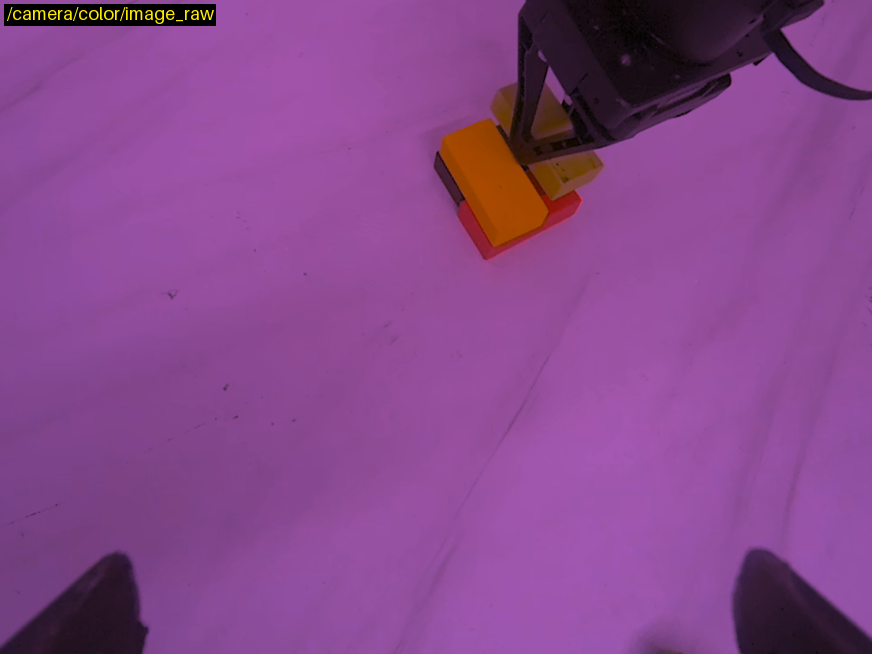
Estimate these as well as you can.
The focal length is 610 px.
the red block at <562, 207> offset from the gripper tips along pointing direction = 238 millimeters
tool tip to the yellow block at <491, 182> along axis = 229 millimeters
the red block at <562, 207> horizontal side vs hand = right
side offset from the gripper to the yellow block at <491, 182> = right by 30 millimeters
